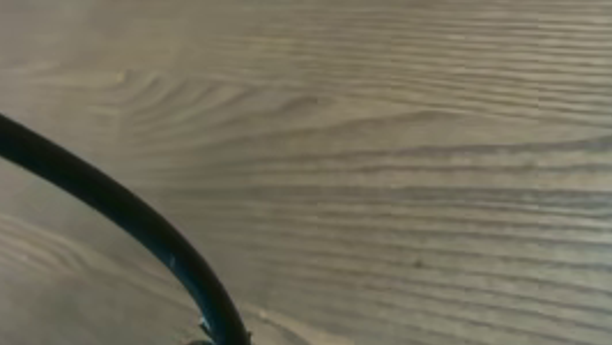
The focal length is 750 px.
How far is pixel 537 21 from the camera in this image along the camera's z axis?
1.151ft

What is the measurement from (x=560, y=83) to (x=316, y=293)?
6.29 inches

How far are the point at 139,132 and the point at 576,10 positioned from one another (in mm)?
304

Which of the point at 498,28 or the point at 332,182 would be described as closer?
the point at 498,28

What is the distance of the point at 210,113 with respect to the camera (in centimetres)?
48.0

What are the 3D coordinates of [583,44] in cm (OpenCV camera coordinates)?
(12.9, -5.9, 33.1)

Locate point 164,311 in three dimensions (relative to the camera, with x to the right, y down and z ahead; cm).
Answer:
(-8.0, 8.0, 45.2)

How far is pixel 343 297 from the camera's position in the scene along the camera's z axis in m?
0.376

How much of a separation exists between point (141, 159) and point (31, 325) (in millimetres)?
134

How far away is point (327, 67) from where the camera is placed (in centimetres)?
42.8

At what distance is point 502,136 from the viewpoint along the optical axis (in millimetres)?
345

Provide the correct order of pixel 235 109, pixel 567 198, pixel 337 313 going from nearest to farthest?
pixel 567 198 → pixel 337 313 → pixel 235 109

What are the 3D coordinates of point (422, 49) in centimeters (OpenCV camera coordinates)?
(6.2, -6.6, 39.0)

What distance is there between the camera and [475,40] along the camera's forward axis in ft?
1.215

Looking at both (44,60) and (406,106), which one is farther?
(44,60)

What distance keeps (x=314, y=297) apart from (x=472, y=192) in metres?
0.100

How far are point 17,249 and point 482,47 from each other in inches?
14.72

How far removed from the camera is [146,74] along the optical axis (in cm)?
53.4

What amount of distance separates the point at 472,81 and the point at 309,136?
10.2 cm

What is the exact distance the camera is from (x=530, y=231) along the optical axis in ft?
1.063

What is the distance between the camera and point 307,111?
0.427 meters

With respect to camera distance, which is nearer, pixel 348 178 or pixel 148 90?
pixel 348 178

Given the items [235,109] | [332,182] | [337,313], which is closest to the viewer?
[337,313]
